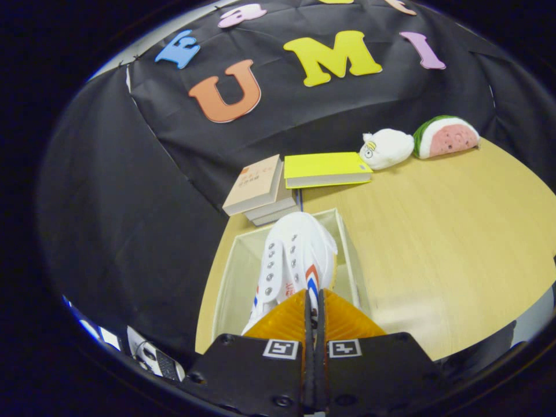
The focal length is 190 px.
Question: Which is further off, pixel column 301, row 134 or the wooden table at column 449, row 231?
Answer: Pixel column 301, row 134

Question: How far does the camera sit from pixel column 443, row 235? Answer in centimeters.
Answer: 16.9 centimeters

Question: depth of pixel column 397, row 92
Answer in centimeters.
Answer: 37.4 centimeters

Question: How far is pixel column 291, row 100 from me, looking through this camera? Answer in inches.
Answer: 18.6 inches

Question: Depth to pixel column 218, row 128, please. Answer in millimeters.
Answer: 566 millimeters

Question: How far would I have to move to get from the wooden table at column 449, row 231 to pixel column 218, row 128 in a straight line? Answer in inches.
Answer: 27.1 inches

